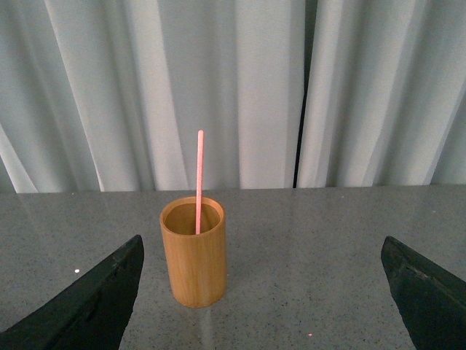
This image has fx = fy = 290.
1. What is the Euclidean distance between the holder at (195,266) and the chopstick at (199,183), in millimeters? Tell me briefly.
The distance separating the holder at (195,266) and the chopstick at (199,183) is roughly 109 mm.
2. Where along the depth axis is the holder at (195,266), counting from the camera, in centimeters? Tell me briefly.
From the lens, the holder at (195,266) is about 35.2 cm away.
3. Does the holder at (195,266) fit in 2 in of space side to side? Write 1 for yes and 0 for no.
0
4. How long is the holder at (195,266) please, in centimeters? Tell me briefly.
Lengthwise, the holder at (195,266) comes in at around 14.8 cm.
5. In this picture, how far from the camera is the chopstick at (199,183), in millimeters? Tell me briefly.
The z-distance from the camera to the chopstick at (199,183) is 394 mm.
